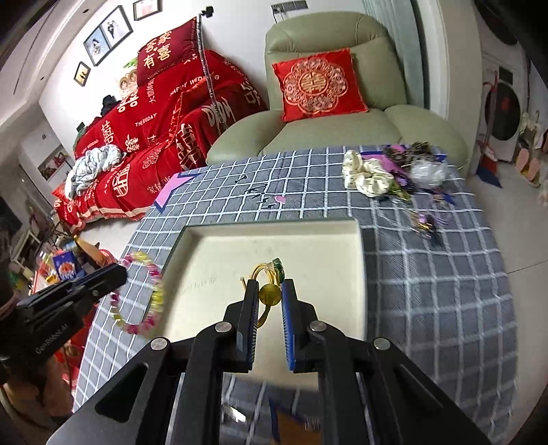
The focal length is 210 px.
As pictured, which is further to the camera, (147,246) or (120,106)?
(120,106)

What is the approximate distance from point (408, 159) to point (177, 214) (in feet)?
1.61

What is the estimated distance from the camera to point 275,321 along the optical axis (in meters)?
0.24

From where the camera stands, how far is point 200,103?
930 millimetres

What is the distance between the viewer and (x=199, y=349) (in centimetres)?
6.1

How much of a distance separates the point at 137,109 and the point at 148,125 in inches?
8.91

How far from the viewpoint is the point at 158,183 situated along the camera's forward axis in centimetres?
113.0

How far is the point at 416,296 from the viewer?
20.0 cm

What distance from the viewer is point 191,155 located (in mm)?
942

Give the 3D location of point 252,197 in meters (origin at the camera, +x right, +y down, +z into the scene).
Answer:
(-0.030, -0.069, 0.397)

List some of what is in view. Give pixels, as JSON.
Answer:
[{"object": "bead bracelet", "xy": [144, 294]}, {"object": "yellow cord bracelet", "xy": [269, 295]}]

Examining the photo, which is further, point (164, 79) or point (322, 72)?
point (164, 79)

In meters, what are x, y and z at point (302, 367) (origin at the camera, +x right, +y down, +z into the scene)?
(0.012, 0.046, 0.062)

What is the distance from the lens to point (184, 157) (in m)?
0.95

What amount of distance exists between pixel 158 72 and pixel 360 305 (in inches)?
75.18

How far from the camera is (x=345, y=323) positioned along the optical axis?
213 millimetres

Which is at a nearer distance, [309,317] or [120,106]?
[309,317]

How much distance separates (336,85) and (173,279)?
0.97 m
